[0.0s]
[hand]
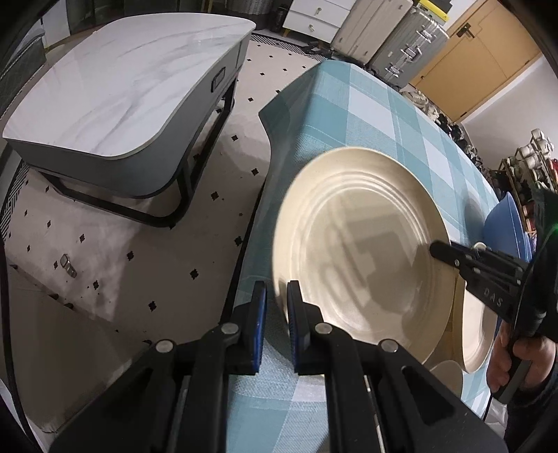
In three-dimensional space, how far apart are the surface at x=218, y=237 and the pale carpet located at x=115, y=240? 31 cm
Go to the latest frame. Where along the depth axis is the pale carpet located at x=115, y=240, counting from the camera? 47 cm
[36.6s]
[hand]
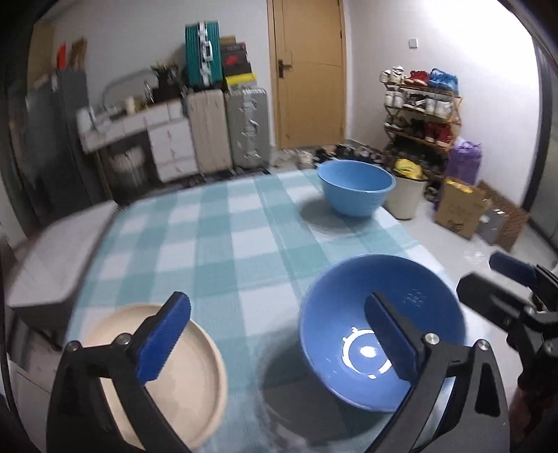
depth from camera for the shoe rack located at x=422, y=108 110 cm
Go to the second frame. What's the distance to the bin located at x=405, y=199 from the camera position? 109 cm
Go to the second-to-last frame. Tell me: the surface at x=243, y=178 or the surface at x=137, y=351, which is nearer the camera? the surface at x=137, y=351
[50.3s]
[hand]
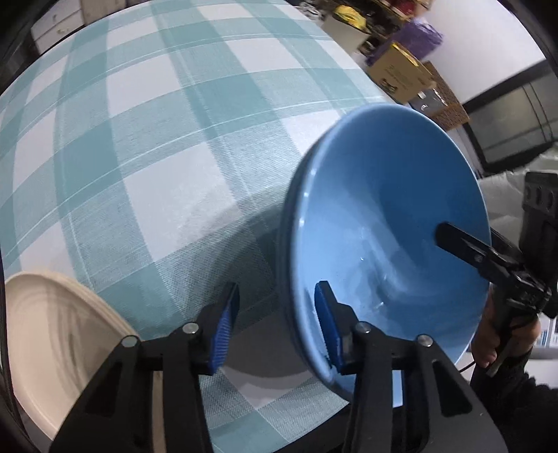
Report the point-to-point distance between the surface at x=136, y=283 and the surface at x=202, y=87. 19 cm
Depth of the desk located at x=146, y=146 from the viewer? 15 cm
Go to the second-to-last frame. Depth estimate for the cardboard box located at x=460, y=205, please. 94 cm
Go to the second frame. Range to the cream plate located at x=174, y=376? 18 cm
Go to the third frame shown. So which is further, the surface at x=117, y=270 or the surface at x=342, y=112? the surface at x=342, y=112
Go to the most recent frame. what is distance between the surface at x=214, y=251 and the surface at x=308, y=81 23 cm
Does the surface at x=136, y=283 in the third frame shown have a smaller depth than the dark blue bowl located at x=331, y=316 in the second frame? yes
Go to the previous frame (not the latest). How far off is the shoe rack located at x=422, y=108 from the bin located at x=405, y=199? 77 cm
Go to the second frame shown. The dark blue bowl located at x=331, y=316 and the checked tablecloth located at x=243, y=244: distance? 23 cm
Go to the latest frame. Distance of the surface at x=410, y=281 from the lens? 16 cm
